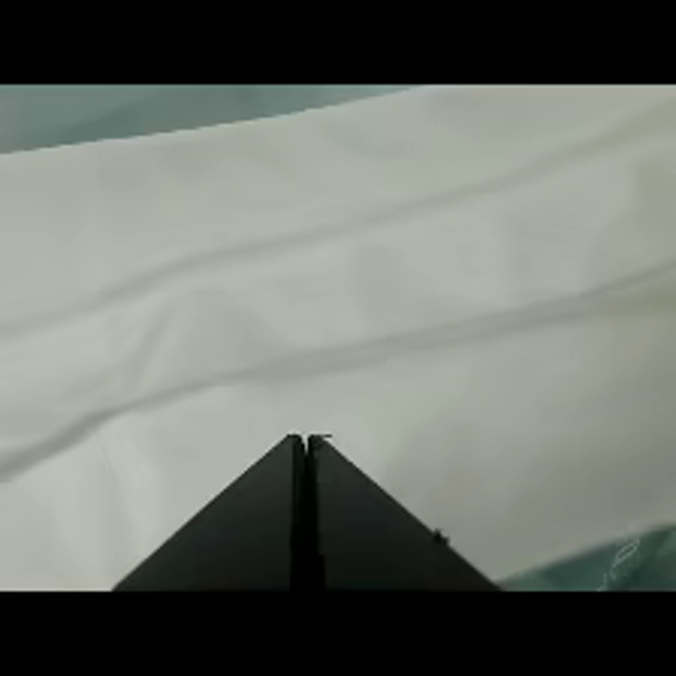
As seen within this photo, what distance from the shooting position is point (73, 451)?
0.823 ft

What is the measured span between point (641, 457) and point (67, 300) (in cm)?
31.5

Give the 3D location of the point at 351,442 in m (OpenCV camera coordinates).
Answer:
(0.015, 0.039, 0.304)

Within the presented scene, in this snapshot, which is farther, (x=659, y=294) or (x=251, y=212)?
(x=659, y=294)

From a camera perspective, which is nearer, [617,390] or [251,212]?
[251,212]

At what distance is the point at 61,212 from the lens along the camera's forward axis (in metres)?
0.25

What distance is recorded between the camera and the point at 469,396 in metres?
0.34

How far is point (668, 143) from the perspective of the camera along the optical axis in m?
0.42

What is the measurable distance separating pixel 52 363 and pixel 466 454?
0.614 ft

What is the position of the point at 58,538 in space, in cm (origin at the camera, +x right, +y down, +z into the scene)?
(-8.8, 6.5, 24.8)

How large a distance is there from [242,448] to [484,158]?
18.5 cm

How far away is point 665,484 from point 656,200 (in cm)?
16.1

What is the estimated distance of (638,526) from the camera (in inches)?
15.74

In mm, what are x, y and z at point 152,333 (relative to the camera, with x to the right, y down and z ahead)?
(-59, -6, 263)

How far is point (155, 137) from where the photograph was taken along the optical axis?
0.879ft

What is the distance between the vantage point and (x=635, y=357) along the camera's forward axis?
0.40m

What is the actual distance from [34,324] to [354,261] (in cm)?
13.2

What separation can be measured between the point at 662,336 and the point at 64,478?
0.33m

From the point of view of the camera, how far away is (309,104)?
0.30m

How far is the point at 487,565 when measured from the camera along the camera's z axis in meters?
0.34
